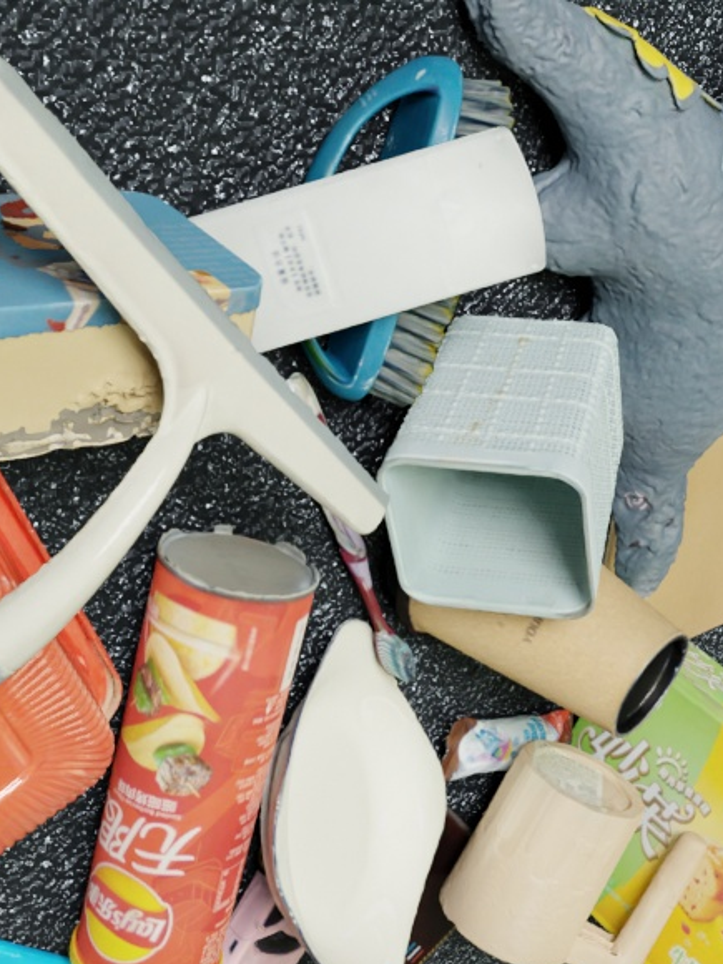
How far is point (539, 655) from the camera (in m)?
0.706
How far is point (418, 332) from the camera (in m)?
0.594
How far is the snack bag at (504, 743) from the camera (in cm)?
88.6
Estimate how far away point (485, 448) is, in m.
0.640
